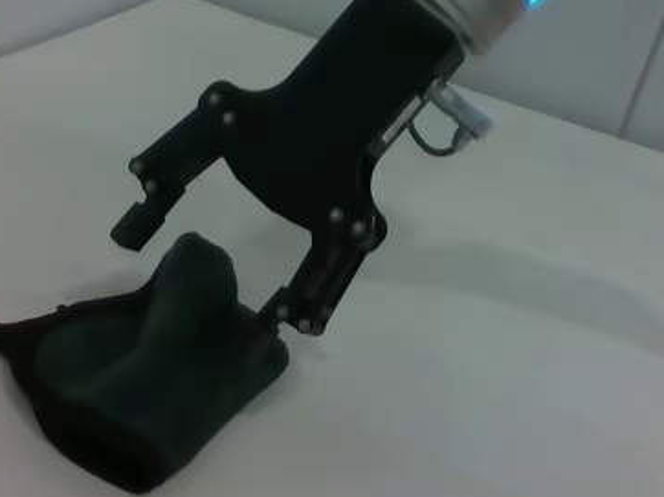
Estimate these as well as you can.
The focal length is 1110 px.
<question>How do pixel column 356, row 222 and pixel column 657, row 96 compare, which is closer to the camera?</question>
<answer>pixel column 356, row 222</answer>
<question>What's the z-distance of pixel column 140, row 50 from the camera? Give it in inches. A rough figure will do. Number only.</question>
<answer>31</answer>
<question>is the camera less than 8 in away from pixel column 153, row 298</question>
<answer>no</answer>
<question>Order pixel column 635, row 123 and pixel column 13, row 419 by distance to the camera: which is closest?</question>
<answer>pixel column 13, row 419</answer>
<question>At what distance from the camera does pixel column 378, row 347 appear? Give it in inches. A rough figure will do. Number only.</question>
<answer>20</answer>
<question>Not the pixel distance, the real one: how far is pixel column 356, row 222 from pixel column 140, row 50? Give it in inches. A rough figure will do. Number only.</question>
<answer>16</answer>
